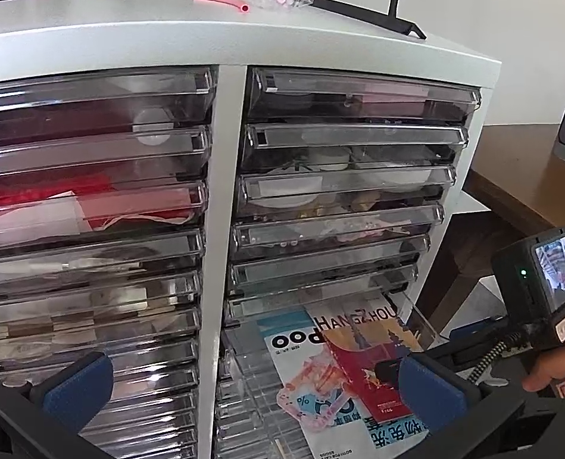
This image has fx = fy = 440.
Is it the case that point (194, 36) is closer to the camera than point (311, 108)? Write 1 for yes and 0 for no. 1
Is it the case that point (264, 134) is closer to the camera than point (17, 402)? Write 1 for yes and 0 for no. 0
Is it the case that point (342, 267) is closer to the camera than point (92, 453)? Write 1 for yes and 0 for no. 0
Can you estimate how far point (311, 108) is from point (92, 453)? [cm] Reply in plain English. My estimate is 30.4 centimeters.
Give me the direct distance from point (194, 36) to point (17, 402). [cm] Reply in plain English. My estimate is 23.9 centimeters.
Where along the depth axis is point (242, 71), counting from the camera? [cm] Reply in plain English. Around 28.4 centimeters.
